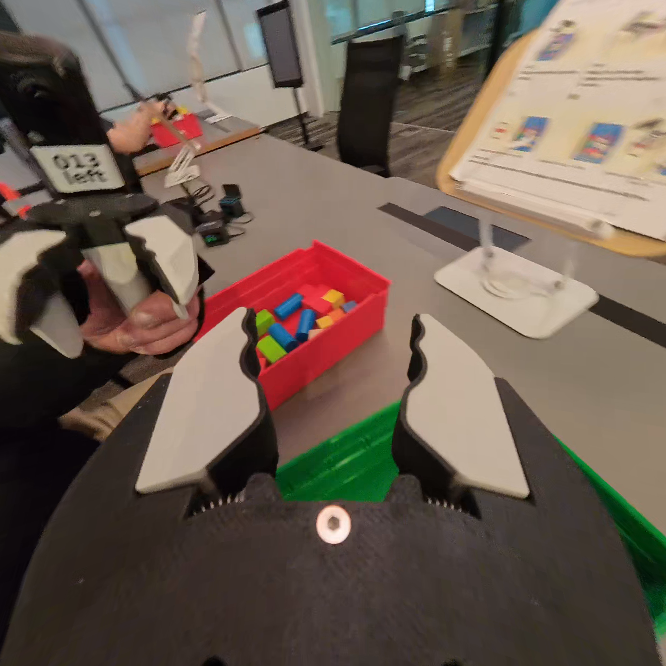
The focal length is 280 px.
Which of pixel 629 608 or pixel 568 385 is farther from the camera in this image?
pixel 568 385

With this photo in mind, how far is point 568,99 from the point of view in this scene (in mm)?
364

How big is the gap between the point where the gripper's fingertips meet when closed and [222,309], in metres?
0.418

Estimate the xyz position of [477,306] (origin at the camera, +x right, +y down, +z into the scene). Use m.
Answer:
(0.259, -0.048, 0.500)

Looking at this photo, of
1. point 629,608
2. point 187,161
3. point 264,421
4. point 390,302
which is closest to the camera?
point 629,608

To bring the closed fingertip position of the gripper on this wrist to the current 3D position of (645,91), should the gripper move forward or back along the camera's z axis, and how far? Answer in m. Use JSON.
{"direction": "forward", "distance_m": 0.170}

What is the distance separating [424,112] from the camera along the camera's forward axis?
383.9 centimetres

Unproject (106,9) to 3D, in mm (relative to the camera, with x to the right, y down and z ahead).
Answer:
(-2605, -3727, 3217)

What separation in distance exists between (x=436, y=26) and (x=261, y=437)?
710.8cm

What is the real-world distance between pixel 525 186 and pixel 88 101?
472mm

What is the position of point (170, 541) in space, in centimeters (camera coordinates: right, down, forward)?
(-2.7, 3.5, 4.7)

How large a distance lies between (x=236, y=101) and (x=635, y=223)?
216.24 inches

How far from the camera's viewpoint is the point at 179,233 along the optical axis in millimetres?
166

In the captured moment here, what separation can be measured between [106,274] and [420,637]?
24.9 centimetres

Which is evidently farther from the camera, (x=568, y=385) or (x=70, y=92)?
(x=568, y=385)

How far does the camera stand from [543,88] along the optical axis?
0.385m

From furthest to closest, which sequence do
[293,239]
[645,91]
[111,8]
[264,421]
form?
[111,8] > [293,239] > [645,91] > [264,421]

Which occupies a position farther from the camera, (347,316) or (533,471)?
(347,316)

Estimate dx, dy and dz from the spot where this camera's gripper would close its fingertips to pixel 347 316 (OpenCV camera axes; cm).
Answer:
(2.0, -1.3, 26.0)

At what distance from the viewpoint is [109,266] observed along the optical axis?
19.7cm

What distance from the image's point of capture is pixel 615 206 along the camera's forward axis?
0.320m

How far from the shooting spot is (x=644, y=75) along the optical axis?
12.40 inches

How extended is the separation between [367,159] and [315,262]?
107.4cm

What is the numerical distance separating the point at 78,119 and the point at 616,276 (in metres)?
0.732

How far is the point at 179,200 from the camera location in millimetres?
1093

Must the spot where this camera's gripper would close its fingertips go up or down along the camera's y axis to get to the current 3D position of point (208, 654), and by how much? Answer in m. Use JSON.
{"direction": "down", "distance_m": 0.052}

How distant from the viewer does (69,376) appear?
0.312 meters
